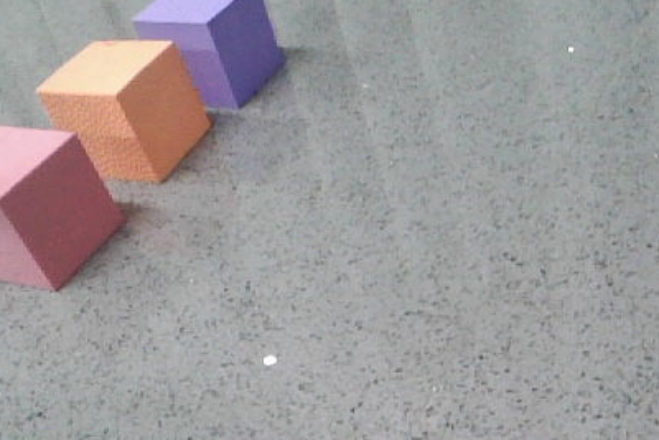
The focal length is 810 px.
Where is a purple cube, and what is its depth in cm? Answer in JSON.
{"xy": [216, 18], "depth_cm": 49.9}
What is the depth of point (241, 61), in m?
0.526
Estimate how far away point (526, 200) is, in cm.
41.1
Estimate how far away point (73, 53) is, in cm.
64.4
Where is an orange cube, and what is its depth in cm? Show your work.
Position in the image: (124, 93)
Endpoints: (82, 51), (182, 158)
Size in the image = √((182 - 82)² + (158 - 51)²) = 146 px
Actual size ≈ 8.3 cm
Depth = focal length · actual size / size in the image = 810 · 8.3 / 146 = 46.0 cm
